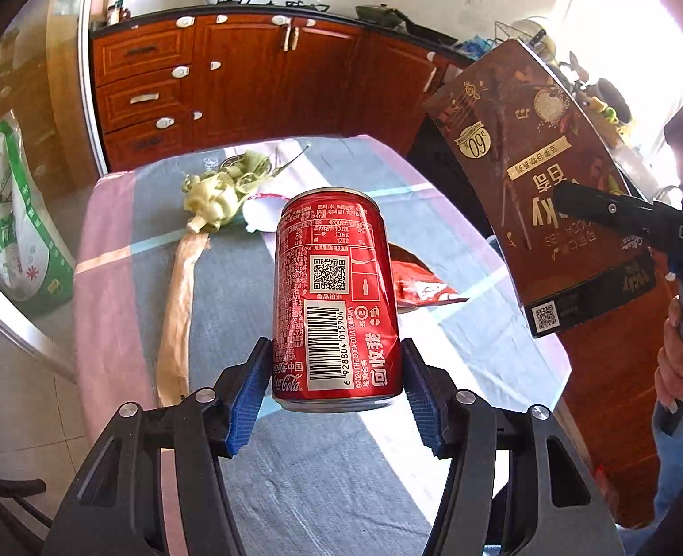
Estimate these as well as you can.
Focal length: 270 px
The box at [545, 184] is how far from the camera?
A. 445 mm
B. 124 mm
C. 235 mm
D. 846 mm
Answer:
B
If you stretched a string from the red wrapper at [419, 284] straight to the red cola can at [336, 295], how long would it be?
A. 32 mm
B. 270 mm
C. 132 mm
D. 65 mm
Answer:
C
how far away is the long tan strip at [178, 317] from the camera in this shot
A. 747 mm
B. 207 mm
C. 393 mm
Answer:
B
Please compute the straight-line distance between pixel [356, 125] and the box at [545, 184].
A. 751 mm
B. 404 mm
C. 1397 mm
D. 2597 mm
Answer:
C
